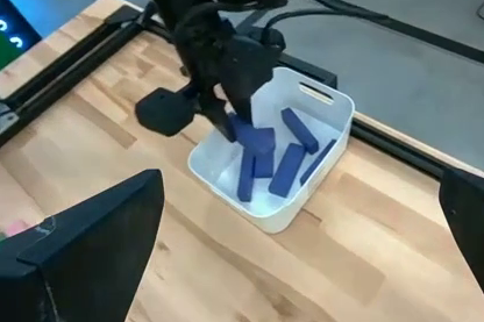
**In this gripper-camera shot, is the white bin at [325, 113] positioned within 30 centimetres of the fingertips, measured point to point?**
No

**Tell me if the fingertips are on the left or right side of the dark blue rectangular block at [265, 159] as seen in the image.**
Right

**If the gripper were moved 90 centimetres forward, would its fingertips pass beyond the dark blue rectangular block at [265, 159]?**
Yes

